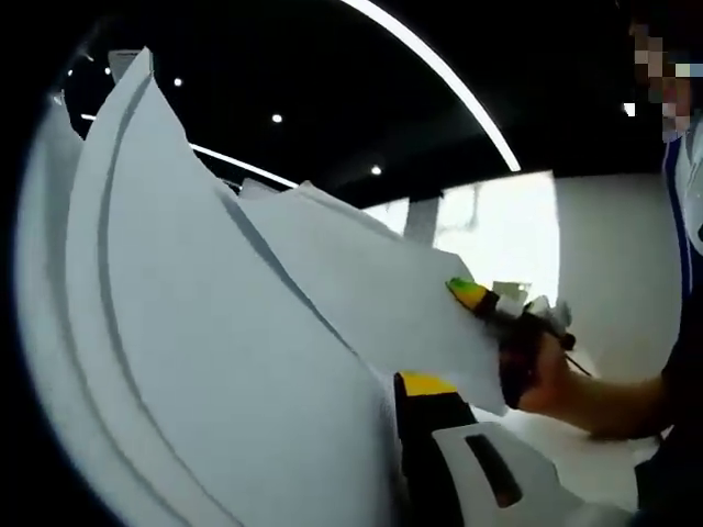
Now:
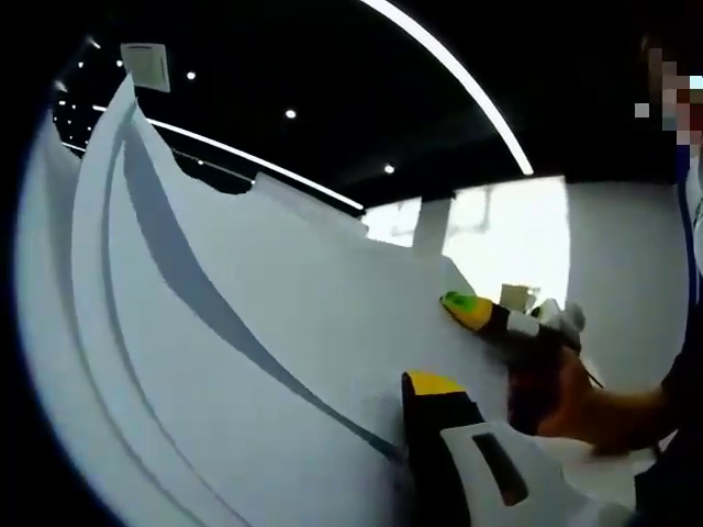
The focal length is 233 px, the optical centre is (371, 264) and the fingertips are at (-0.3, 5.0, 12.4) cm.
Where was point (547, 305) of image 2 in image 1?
[538, 301]
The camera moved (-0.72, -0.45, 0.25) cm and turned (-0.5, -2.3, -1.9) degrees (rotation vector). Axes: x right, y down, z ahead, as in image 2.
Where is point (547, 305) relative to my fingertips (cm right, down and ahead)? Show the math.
Same point in image 1: (538, 301)
Lens distortion: too large to triangulate
Estimated depth ≈ 22.1 cm
Right of the camera ≈ 21.6 cm
Down from the camera ≈ 5.0 cm
Offset = (right, down, depth) − fingertips = (21.6, 5.0, 22.1) − (-0.3, 5.0, 12.4) = (21.9, 0.0, 9.7) cm
If I closed now, would that point be between the fingertips? no
